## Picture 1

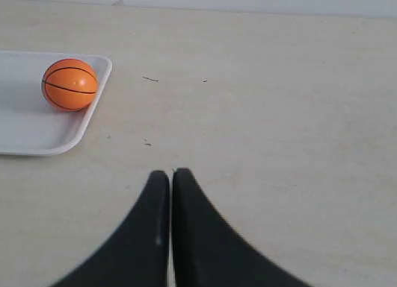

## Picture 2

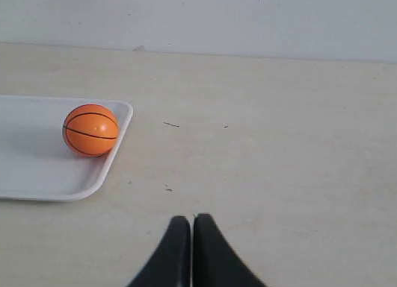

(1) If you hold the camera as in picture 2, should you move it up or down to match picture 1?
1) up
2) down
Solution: 2
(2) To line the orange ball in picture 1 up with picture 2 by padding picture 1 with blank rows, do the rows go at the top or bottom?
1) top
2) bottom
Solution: 1
